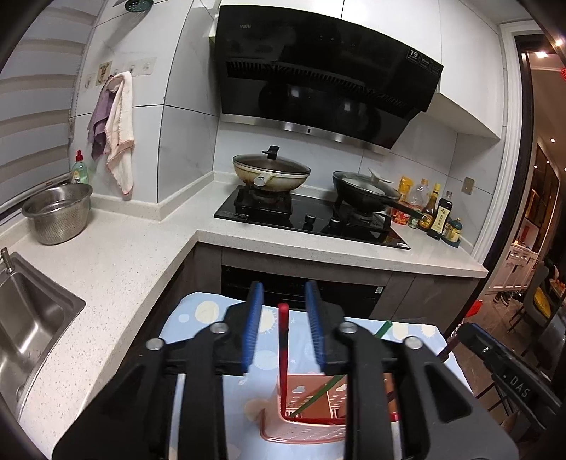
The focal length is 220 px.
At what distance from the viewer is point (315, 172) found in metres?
1.14

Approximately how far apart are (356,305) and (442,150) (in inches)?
44.15

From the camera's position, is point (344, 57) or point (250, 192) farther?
point (250, 192)

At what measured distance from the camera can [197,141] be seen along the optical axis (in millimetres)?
818

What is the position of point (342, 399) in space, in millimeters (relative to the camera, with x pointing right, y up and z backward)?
(84, -238, -229)

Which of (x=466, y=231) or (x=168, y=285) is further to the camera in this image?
(x=466, y=231)

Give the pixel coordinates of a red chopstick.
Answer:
(283, 346)

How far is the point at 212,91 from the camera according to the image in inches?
31.44

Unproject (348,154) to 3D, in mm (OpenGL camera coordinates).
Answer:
(355, 409, -1094)

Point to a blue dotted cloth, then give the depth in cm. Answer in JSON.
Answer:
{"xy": [197, 315], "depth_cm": 40.1}

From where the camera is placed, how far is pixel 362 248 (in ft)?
2.35

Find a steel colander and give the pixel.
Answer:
(58, 212)

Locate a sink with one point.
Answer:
[28,325]

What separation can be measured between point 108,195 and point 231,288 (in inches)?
22.08

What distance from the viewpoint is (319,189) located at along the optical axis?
3.846ft

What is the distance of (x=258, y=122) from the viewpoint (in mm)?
977

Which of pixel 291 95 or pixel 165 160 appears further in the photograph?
pixel 291 95

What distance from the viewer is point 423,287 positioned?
29.28 inches

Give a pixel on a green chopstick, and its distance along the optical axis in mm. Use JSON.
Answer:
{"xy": [325, 385], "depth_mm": 199}

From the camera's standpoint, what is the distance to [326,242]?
2.293 ft

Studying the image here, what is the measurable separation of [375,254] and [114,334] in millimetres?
737

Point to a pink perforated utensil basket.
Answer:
(304,433)

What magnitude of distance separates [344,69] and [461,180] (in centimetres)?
98.5
